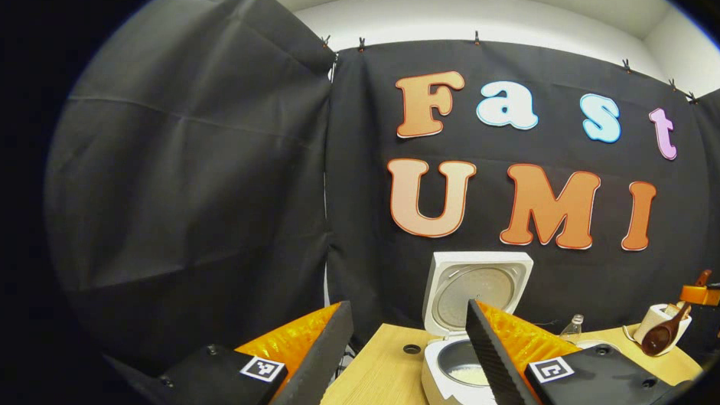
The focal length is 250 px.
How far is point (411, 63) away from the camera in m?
0.879

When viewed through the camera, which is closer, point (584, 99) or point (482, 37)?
point (584, 99)

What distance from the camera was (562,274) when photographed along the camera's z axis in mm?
597

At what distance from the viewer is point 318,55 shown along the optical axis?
89.9 centimetres

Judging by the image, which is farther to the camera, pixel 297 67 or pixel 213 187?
pixel 297 67

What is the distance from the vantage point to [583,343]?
0.405 metres

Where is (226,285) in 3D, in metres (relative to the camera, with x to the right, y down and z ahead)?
(-0.392, 0.258, 0.587)

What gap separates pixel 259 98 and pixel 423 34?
83.0 cm

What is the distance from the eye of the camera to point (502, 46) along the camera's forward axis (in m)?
0.710

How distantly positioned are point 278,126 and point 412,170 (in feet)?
1.661

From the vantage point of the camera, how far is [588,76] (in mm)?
534

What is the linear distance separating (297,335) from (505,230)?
2.575ft

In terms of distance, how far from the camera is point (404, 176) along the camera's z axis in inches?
34.48

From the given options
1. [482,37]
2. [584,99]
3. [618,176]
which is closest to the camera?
[618,176]

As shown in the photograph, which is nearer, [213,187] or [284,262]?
[213,187]

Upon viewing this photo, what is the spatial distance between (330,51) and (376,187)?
78.2 centimetres

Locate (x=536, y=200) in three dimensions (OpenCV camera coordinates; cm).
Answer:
(57.3, -1.1, 65.0)

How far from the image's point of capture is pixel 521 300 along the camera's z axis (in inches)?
25.94

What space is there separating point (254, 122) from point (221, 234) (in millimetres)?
379

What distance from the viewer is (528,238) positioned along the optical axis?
66.2 centimetres

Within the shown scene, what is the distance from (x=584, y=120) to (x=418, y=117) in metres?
0.653

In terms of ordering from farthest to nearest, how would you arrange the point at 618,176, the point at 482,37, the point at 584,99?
1. the point at 482,37
2. the point at 584,99
3. the point at 618,176

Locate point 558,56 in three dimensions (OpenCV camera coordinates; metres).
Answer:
(0.784, -0.736, 0.595)
